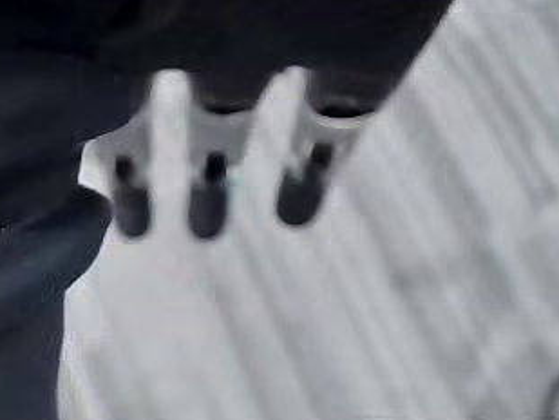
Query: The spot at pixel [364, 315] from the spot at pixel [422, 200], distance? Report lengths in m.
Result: I'd say 0.143 m.
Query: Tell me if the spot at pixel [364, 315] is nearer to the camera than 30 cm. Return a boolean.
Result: False
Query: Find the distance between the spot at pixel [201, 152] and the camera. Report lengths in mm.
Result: 135 mm or so.
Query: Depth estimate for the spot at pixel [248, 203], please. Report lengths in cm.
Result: Close to 66.5 cm.
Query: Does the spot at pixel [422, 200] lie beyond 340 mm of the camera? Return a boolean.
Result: True
